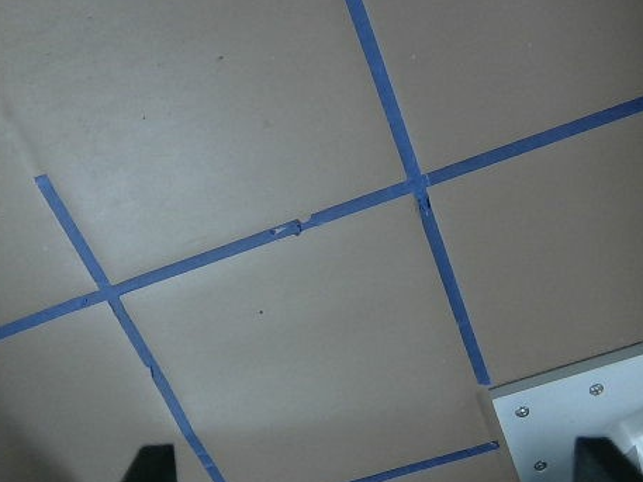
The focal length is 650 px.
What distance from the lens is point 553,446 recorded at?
1.798 feet

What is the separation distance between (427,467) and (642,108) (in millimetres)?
338

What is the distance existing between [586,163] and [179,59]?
285 mm

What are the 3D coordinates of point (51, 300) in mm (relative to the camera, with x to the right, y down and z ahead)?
(-206, 45, 502)

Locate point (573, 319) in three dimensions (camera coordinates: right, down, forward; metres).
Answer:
(0.194, 0.061, 0.507)

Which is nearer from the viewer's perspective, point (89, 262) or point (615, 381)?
point (89, 262)

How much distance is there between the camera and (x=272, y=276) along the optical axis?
0.49m

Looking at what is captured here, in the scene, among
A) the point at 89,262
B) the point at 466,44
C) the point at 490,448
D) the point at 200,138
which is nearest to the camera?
the point at 466,44

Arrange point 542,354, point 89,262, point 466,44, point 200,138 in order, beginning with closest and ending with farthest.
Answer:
point 466,44
point 200,138
point 89,262
point 542,354

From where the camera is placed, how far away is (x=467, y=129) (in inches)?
17.45

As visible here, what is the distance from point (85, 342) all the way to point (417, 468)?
29.8 cm

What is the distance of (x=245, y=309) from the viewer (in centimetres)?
50.5

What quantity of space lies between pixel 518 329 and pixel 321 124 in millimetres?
224

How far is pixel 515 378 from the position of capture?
531 millimetres

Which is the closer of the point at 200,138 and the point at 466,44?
the point at 466,44

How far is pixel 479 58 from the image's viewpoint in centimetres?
42.2

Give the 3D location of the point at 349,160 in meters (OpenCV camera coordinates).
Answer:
(0.020, -0.056, 0.453)

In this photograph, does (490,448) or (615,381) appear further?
(490,448)

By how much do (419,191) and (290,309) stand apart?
13.5cm

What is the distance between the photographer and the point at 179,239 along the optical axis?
0.48 metres

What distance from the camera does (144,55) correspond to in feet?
1.39

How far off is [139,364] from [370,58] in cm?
30.0

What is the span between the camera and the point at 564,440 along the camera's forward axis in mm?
545
